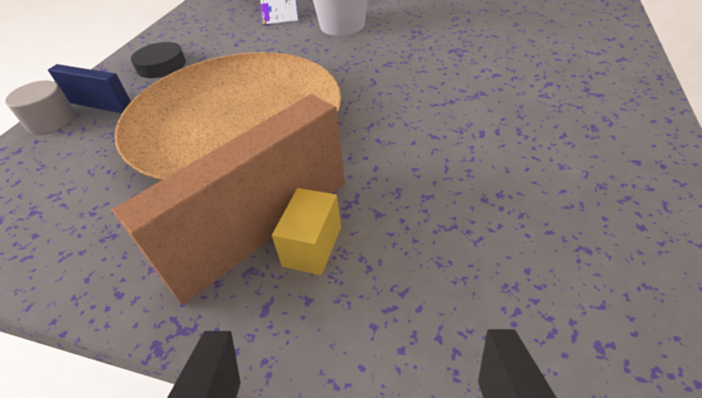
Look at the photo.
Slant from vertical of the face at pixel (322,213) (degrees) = 89
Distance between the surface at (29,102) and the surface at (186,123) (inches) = 6
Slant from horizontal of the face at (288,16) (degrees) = 33
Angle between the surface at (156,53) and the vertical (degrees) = 90
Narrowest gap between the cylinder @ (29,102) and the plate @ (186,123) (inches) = 3
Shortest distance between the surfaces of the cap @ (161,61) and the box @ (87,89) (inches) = 2
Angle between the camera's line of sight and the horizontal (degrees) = 46
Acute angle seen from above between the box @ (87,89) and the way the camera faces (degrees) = 65
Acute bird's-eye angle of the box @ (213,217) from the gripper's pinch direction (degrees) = 45
